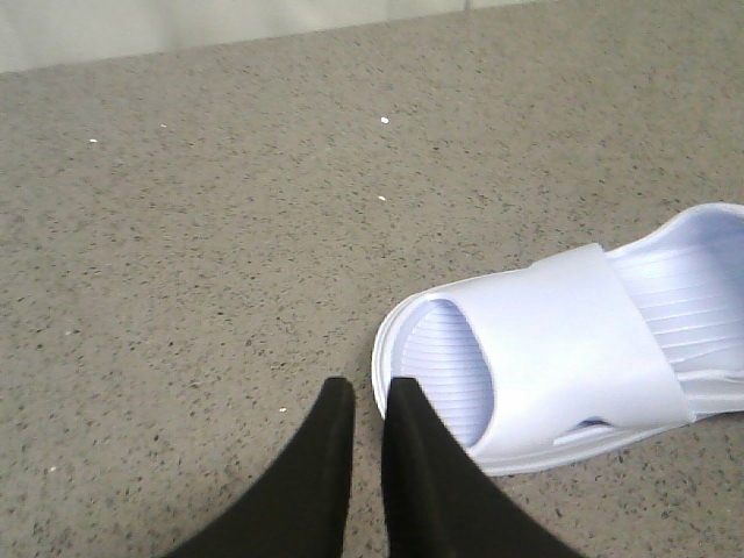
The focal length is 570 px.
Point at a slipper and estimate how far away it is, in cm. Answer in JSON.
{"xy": [559, 360], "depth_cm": 24.8}
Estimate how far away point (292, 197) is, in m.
0.369
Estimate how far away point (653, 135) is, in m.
0.421
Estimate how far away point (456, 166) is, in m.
0.392
